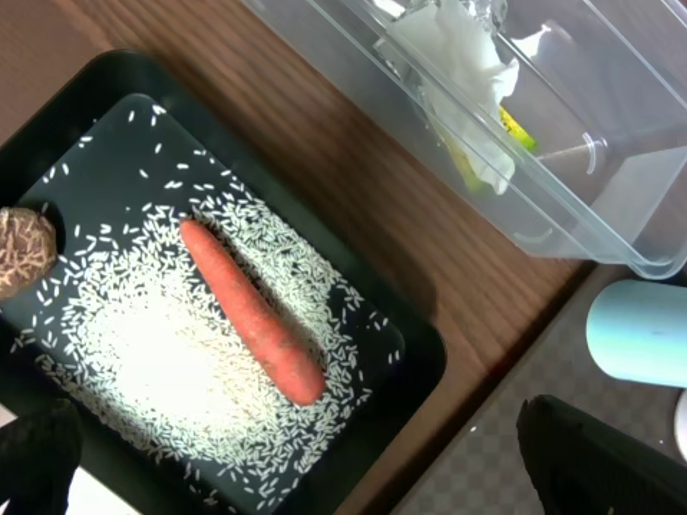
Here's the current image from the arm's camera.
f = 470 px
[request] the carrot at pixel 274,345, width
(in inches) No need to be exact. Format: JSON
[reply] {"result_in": 1}
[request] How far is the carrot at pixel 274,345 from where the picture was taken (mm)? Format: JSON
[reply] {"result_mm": 277}
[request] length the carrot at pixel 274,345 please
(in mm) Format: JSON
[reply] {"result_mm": 135}
